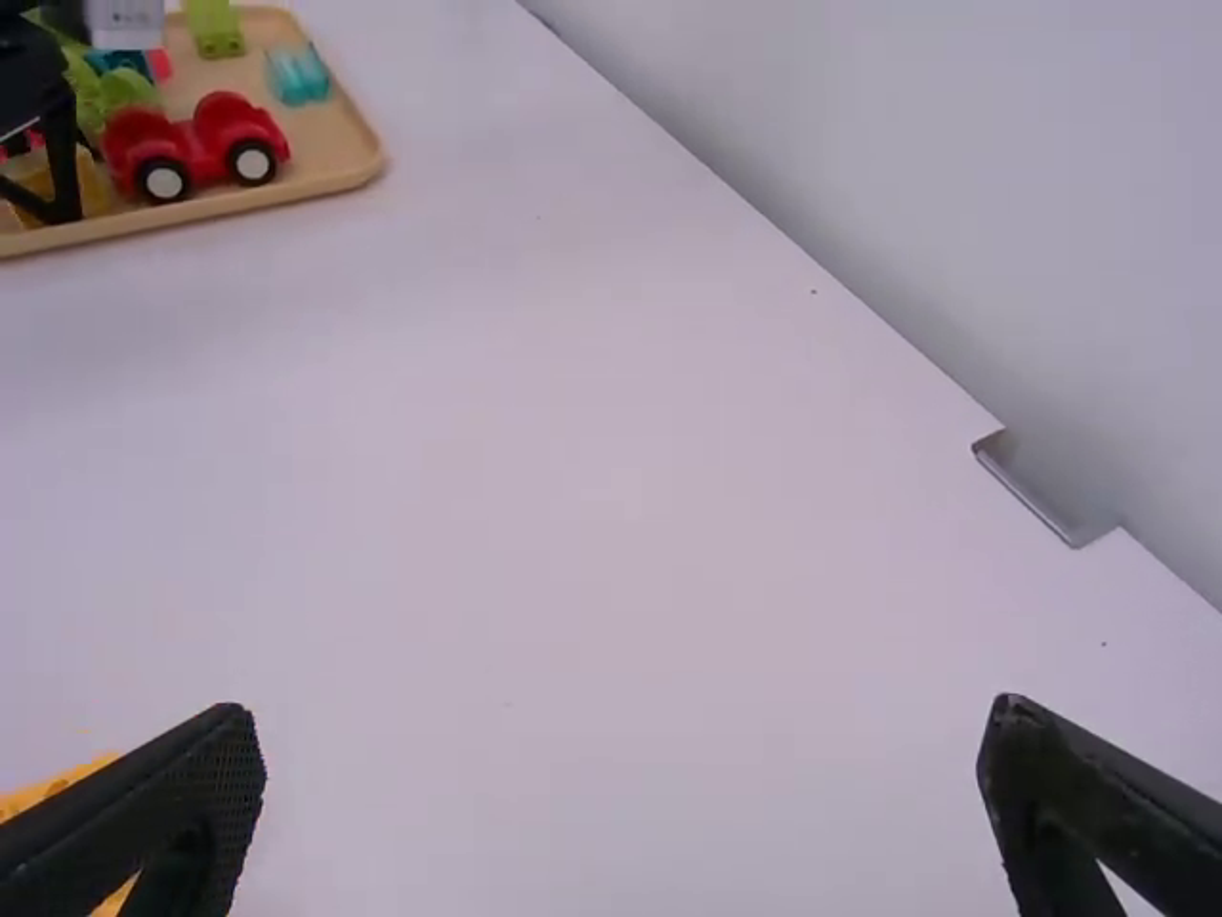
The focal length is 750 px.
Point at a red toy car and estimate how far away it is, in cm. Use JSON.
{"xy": [159, 157], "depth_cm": 40.2}
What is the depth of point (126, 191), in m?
0.410
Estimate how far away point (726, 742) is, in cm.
25.5
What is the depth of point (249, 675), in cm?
25.6
